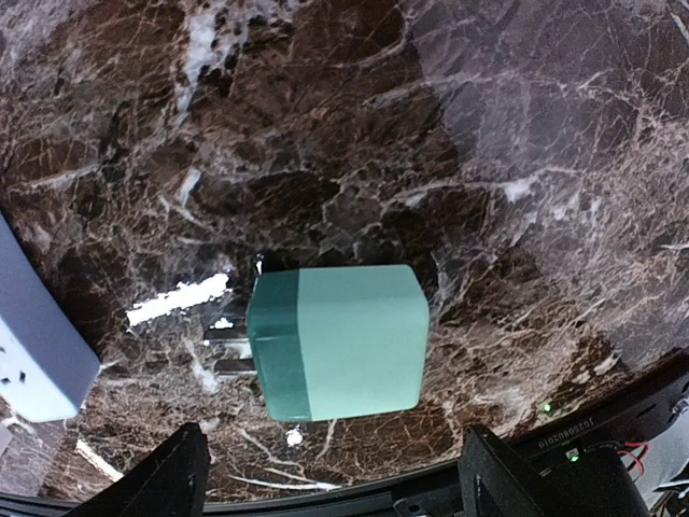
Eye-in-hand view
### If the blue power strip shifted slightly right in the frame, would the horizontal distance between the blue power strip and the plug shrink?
yes

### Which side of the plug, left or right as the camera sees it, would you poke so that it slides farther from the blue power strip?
left

